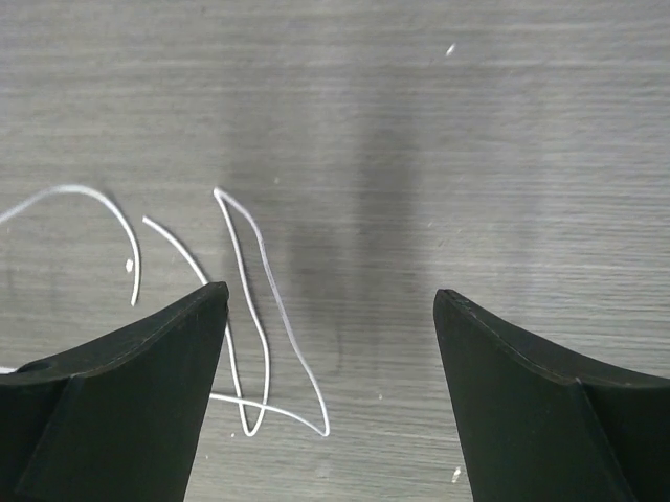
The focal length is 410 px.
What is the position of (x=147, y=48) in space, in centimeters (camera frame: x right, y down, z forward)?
(-8.3, -8.8, 17.7)

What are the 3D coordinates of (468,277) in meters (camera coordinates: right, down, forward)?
(0.058, 0.012, 0.181)

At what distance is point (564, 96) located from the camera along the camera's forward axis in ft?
0.55

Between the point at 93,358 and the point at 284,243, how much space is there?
0.11m

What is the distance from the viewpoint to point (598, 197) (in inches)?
6.80

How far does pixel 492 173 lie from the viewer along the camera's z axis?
0.17 m

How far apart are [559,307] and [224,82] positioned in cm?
17.7

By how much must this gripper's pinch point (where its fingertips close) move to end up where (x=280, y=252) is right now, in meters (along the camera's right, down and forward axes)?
(-0.023, -0.017, 0.037)

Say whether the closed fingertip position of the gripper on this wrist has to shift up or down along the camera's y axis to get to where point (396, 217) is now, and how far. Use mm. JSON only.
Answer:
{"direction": "up", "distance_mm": 33}

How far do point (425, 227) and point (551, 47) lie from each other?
89 mm

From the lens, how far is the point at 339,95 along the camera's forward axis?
17.4 cm

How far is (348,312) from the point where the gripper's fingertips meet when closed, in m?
0.04

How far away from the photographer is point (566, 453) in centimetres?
6.7

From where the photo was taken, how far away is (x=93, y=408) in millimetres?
70

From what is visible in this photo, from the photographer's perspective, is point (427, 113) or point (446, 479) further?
point (446, 479)

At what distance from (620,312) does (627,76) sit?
0.10 metres

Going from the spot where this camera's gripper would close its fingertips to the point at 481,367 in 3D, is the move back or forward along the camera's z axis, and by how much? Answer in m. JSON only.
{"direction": "back", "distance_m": 0.045}

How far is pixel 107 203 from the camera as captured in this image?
0.19 m

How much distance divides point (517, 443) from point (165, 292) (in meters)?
0.16

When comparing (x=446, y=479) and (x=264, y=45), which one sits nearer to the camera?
(x=264, y=45)

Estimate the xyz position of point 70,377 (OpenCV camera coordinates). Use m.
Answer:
(-0.044, 0.021, 0.066)

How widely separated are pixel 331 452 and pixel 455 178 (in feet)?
0.47

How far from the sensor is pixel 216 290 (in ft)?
0.46

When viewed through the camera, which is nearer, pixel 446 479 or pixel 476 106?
pixel 476 106

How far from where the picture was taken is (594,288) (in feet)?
0.58
